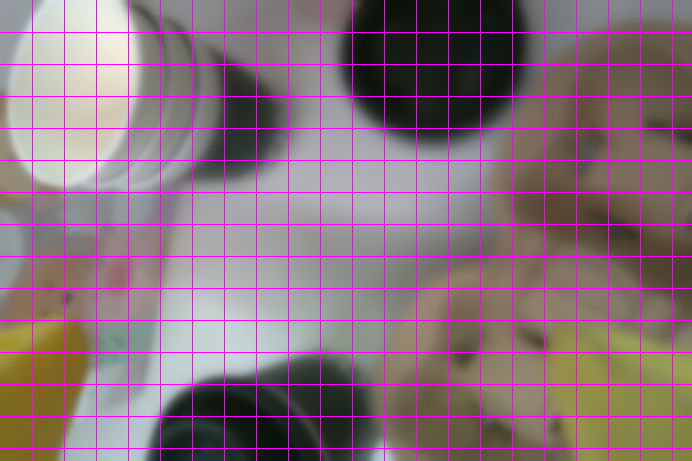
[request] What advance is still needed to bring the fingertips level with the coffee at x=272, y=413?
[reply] 49 mm
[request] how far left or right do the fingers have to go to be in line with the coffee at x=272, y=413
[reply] 17 mm left
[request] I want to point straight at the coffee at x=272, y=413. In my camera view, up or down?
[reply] down
